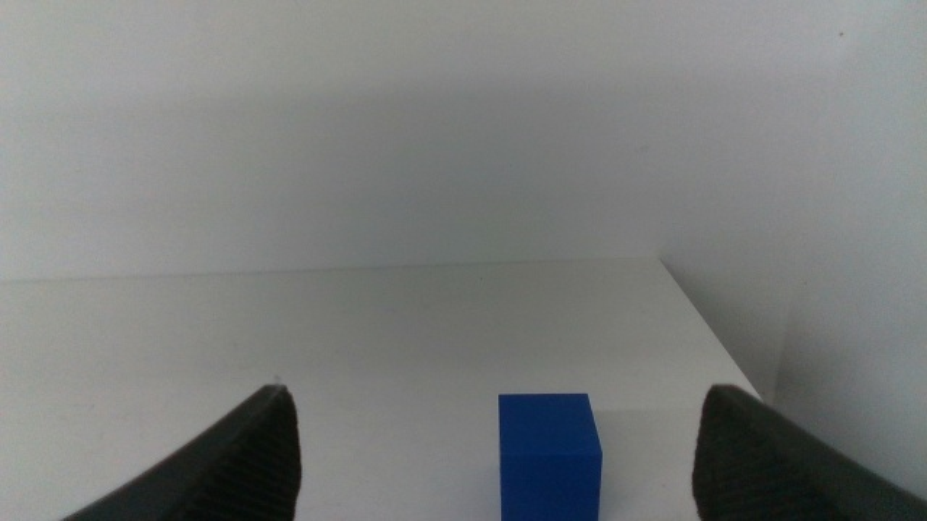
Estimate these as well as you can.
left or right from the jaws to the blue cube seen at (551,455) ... right
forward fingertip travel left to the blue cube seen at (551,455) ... 16.5cm
